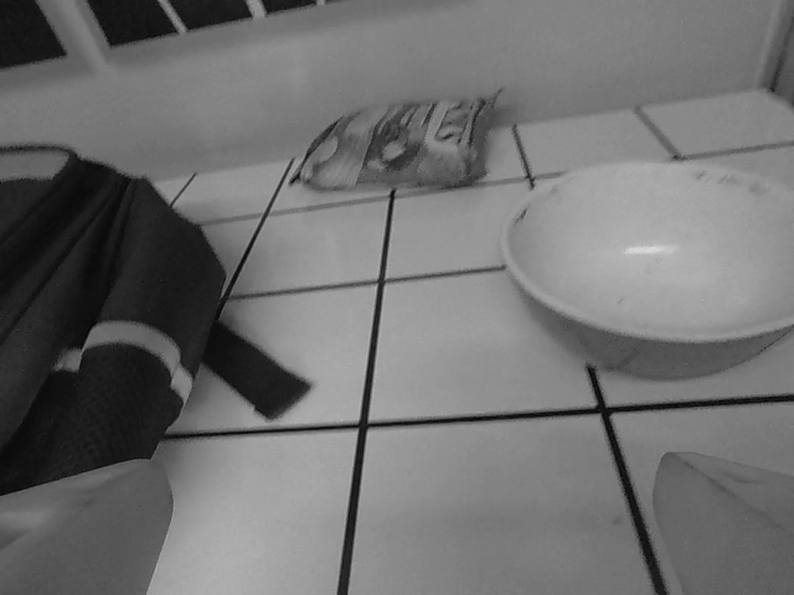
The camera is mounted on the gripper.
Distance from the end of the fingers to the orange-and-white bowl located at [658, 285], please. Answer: About 17.9 cm
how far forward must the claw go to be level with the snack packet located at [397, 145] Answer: About 30.5 cm
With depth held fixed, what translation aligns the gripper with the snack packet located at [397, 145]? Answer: 0.3 cm left, 1.5 cm up
